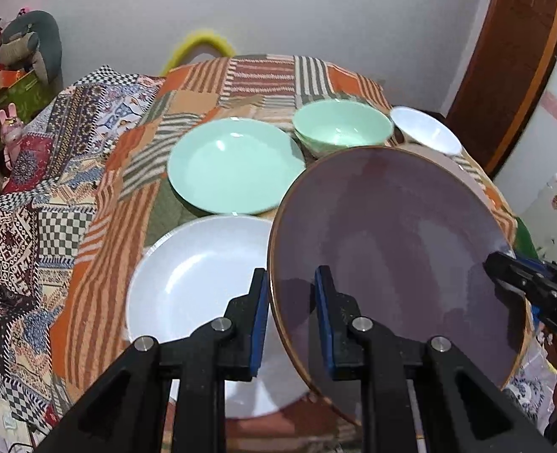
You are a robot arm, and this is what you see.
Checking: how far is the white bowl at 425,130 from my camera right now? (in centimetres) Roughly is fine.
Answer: The white bowl at 425,130 has a depth from the camera of 40 centimetres.
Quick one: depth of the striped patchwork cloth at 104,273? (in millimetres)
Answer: The striped patchwork cloth at 104,273 appears at a camera distance of 263 millimetres.
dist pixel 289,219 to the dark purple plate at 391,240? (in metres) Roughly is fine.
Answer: As the crow flies, pixel 289,219 to the dark purple plate at 391,240 is 0.07 metres.
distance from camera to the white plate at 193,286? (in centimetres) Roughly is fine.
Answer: The distance from the camera to the white plate at 193,286 is 23 centimetres.
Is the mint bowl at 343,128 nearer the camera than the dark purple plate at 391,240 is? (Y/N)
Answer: N
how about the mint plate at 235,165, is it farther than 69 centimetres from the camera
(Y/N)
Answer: N
